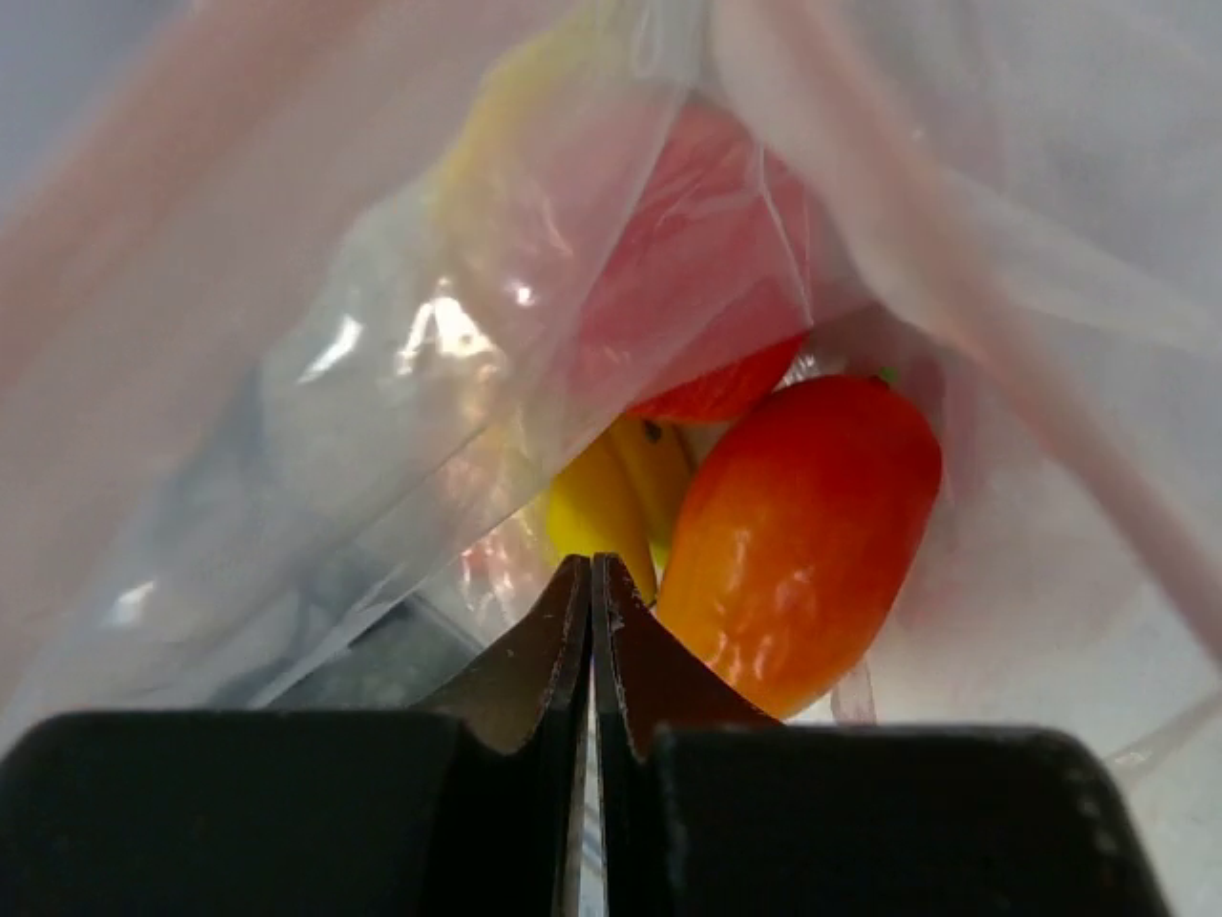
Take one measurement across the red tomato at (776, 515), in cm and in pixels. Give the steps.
Real size ≈ 5.9 cm
Edges: (701, 468), (896, 592)
Apparent size = √((896 − 701)² + (592 − 468)²) = 231 px
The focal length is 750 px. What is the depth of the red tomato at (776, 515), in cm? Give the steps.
Depth = focal length × real size ÷ apparent size = 750 × 5.9 ÷ 231 = 19.2 cm
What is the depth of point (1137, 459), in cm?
15.7
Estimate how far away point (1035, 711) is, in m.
0.189
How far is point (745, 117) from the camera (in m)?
0.201
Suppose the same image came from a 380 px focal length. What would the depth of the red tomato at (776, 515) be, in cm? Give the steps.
Depth = focal length × real size ÷ apparent size = 380 × 5.9 ÷ 231 = 9.7 cm
